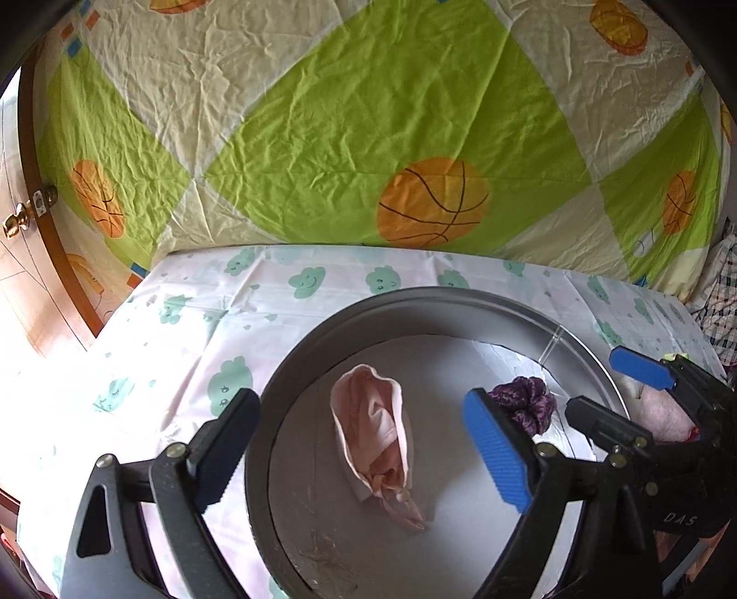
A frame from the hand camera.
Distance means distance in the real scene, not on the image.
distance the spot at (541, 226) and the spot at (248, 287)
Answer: 0.434m.
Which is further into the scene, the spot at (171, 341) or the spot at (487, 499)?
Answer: The spot at (171, 341).
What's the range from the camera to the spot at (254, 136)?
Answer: 0.268m.
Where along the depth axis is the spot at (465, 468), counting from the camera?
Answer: 0.177m.
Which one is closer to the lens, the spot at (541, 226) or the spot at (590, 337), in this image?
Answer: The spot at (590, 337).
